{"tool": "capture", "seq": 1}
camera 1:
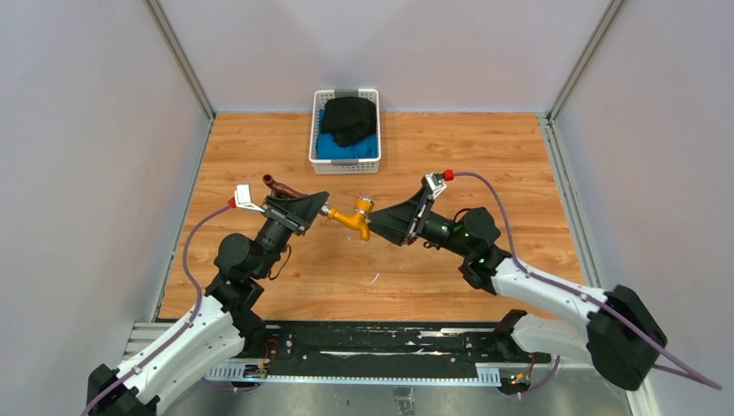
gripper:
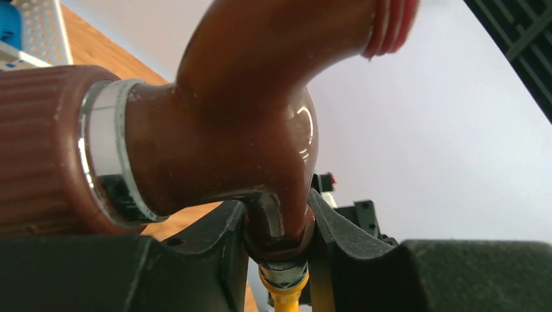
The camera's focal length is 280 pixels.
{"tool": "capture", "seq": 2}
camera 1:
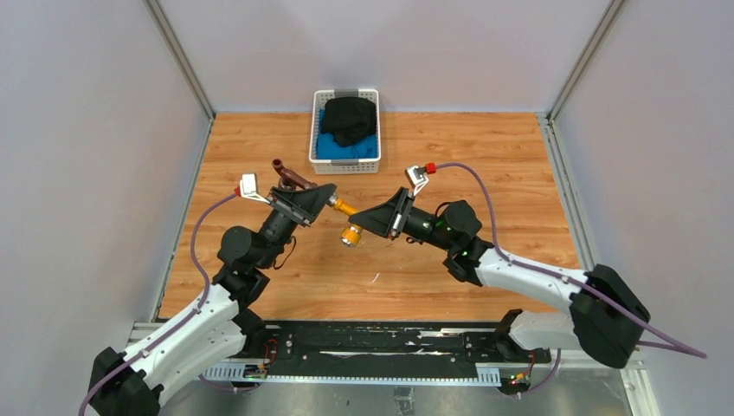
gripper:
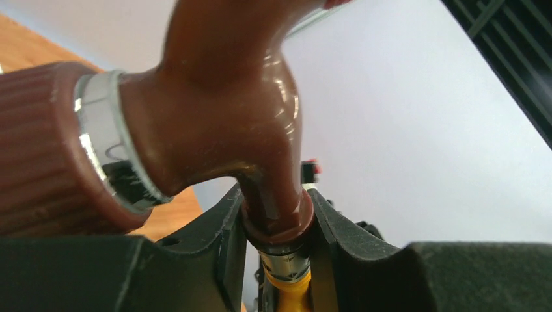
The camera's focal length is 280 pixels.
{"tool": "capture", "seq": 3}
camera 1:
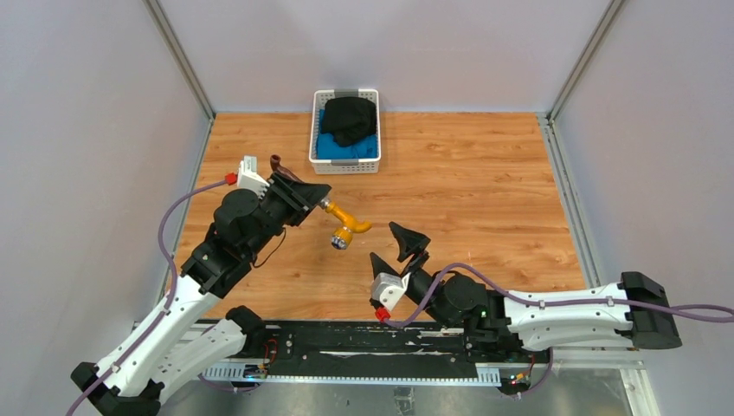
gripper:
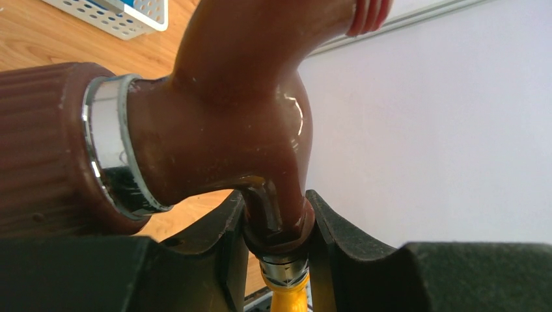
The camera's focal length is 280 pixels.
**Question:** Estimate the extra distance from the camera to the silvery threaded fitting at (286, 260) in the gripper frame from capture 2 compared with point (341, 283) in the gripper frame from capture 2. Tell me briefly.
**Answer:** Approximately 4.9 centimeters.

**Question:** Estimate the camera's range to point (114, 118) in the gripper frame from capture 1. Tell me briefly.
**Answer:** Roughly 6.7 centimeters.

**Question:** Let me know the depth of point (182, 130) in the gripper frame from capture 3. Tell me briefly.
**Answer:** Somewhere near 7.2 centimeters.

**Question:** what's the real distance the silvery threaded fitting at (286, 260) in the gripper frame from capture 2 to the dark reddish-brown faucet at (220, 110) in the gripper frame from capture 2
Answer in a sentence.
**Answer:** It's about 7.2 centimeters.

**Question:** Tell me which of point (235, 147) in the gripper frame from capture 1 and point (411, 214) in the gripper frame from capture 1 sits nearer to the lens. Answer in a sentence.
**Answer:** It's point (235, 147) in the gripper frame from capture 1.

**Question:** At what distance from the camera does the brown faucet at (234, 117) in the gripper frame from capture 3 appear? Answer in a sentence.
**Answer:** It's roughly 7.4 centimeters from the lens.

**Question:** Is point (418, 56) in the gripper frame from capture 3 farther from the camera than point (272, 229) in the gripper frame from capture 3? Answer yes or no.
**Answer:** Yes

